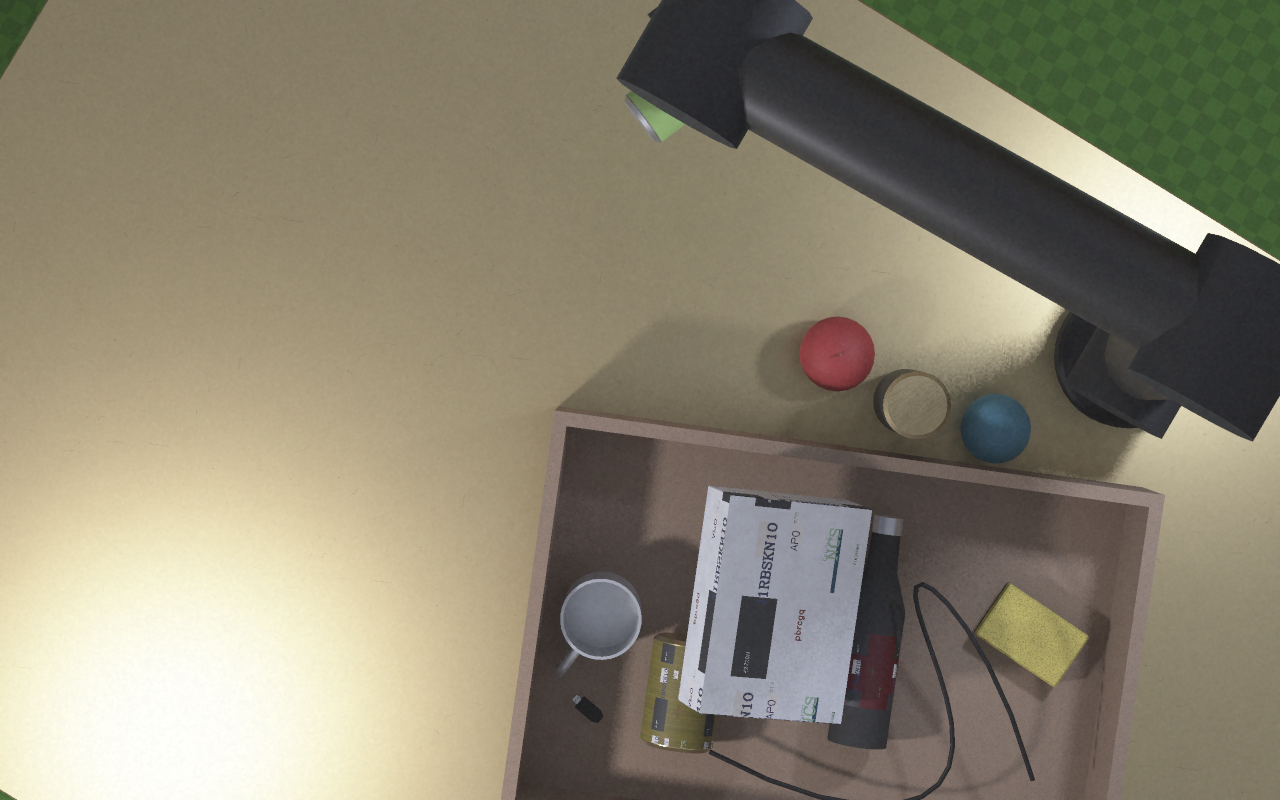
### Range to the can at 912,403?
2.64 meters.

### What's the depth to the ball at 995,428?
2.69 meters.

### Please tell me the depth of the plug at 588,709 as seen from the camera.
2.76 meters.

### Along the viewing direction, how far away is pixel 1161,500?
2.64 meters.

